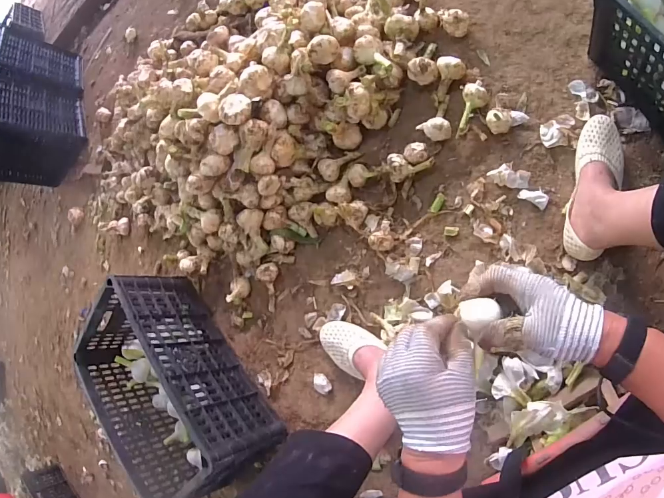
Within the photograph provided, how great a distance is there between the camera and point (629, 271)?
52.4 centimetres

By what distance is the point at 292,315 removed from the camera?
0.794m

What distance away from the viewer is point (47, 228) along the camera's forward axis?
1.398 meters

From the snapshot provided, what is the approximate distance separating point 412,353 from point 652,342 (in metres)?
0.211

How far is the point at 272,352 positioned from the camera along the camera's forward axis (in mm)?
808

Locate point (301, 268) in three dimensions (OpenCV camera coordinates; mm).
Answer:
(-59, 39, 799)

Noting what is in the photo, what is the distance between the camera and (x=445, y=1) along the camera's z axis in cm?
68.1

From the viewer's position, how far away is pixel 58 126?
113.8cm

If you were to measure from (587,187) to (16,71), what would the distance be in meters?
1.710

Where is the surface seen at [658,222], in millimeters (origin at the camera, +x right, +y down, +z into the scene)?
(363, -32, 349)

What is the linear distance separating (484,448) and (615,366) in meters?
0.412

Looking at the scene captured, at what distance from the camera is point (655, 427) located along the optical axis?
283mm

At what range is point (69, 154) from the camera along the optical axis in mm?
1235

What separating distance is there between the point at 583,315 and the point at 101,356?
38.04 inches

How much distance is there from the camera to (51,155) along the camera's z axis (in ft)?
3.929

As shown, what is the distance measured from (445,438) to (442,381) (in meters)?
0.052

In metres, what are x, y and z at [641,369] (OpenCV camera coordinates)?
(0.257, 0.102, 0.260)

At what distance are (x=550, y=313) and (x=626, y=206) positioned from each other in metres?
0.235
